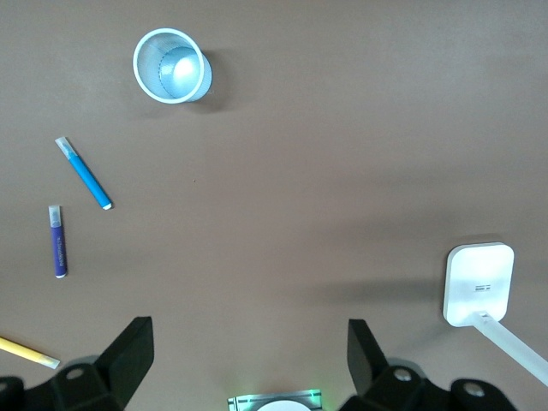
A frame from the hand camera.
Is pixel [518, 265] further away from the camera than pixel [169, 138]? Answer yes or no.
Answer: yes
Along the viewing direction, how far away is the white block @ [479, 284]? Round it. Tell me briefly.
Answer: Somewhere near 62 cm.
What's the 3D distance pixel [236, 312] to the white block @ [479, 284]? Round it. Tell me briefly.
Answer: About 46 cm, straight-line.
